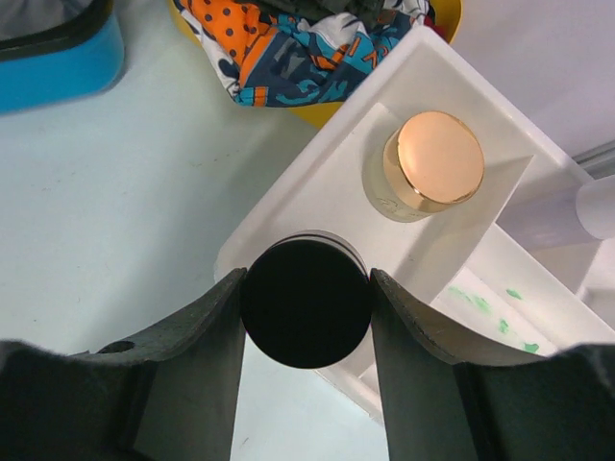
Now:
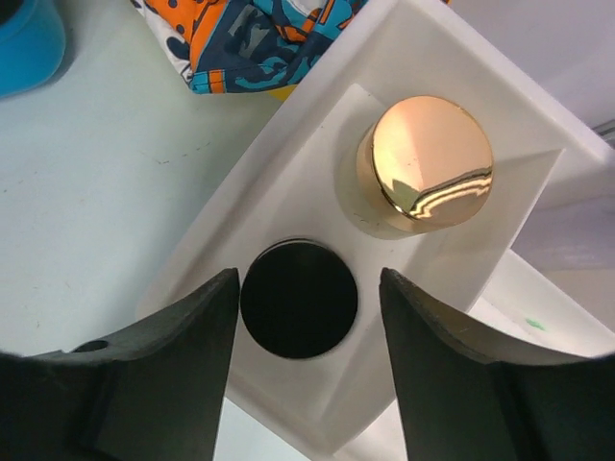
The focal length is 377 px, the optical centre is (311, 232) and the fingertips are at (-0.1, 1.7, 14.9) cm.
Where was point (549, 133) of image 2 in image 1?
[524, 144]
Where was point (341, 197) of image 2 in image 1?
[366, 186]
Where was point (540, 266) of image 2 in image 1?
[520, 243]
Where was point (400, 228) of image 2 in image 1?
[415, 208]
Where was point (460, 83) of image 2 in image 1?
[460, 104]
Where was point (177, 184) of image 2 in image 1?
[207, 185]
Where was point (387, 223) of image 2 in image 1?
[406, 204]
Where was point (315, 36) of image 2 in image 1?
[344, 65]
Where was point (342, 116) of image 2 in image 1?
[367, 127]
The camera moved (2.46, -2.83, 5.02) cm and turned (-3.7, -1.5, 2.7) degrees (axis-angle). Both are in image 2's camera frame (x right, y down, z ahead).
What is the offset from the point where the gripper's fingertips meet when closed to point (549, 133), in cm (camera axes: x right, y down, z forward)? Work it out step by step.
Same point in image 1: (524, 144)
Lens distortion: small
With the camera's turn undone = (524, 144) rotated by (3.7, 1.5, -2.7) degrees = (536, 106)
Parallax in y = 106 - 133 = -27 px
Pixels from centre = 106 - 232 = -126 px
Depth = (focal length · move down - pixels from centre · move ahead) / parallax = (377 · (-2.83) - (-126) · 5.02) / (-27) = (-1066.91 - (-632.52)) / (-27) = -434.39 / (-27) = 16.1 cm
Right of the camera = (x - centre x) · depth / focal length = (549 - 311) · 16.1 / 377 = 10.2 cm
Down from the camera = (y - centre y) · depth / focal length = (133 - 232) · 16.1 / 377 = -4.2 cm
From the fingertips = (right, down, depth) - fingertips = (10.2, -4.2, 16.1) - (-0.1, 1.7, 14.9) = (10.3, -5.9, 1.2) cm
Is that point where the fingertips would close? no
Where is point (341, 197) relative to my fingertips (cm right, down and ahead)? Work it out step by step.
Same point in image 1: (366, 186)
Lens distortion: small
With the camera's turn undone = (366, 186) rotated by (3.7, 1.5, -2.7) degrees = (374, 158)
Parallax in y = 158 - 197 = -39 px
Pixels from centre = 158 - 232 = -74 px
Depth = (focal length · move down - pixels from centre · move ahead) / parallax = (377 · (-2.83) - (-74) · 5.02) / (-39) = (-1066.91 - (-371.48)) / (-39) = -695.43 / (-39) = 17.8 cm
Right of the camera = (x - centre x) · depth / focal length = (341 - 311) · 17.8 / 377 = 1.4 cm
Down from the camera = (y - centre y) · depth / focal length = (197 - 232) · 17.8 / 377 = -1.7 cm
From the fingertips = (right, down, depth) - fingertips = (1.4, -1.7, 17.8) - (-0.1, 1.7, 14.9) = (1.5, -3.4, 2.9) cm
Is that point where the fingertips would close? no
